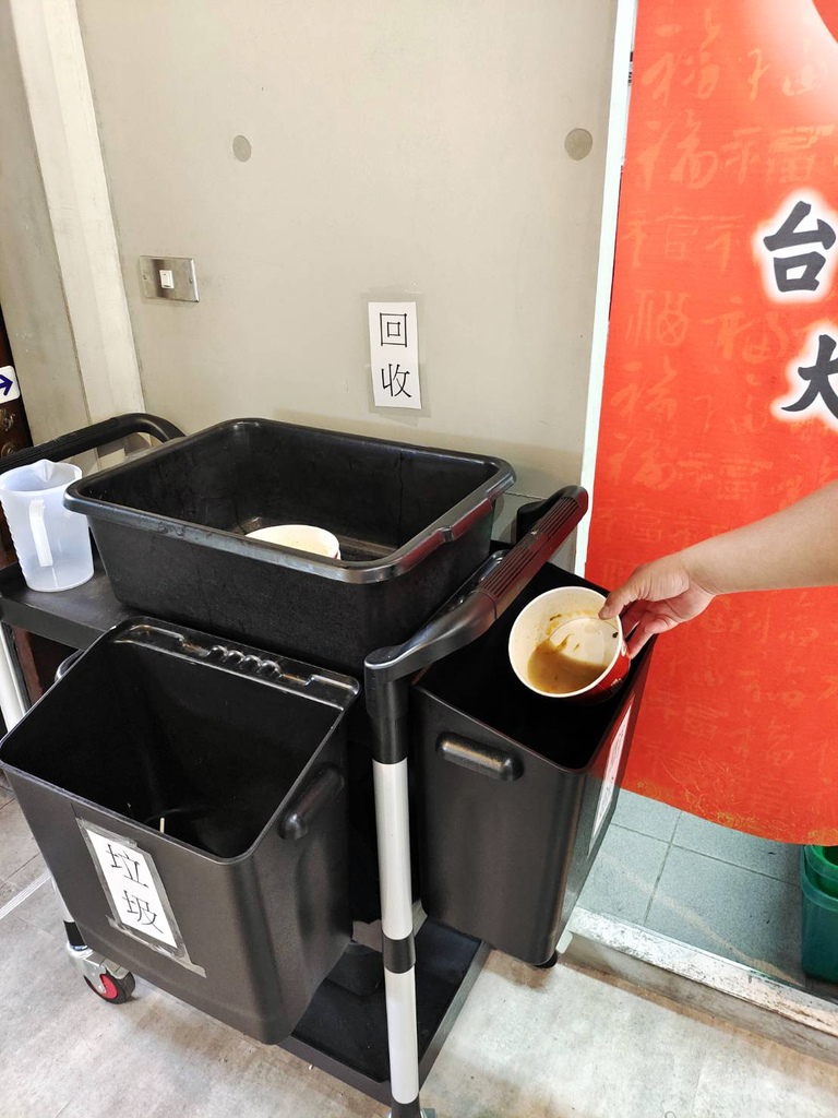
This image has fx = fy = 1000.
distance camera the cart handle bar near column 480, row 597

Approx. 1.14 m.

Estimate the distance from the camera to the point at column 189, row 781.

Approx. 1.39 m.

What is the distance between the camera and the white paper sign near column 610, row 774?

Approx. 1.33 m.

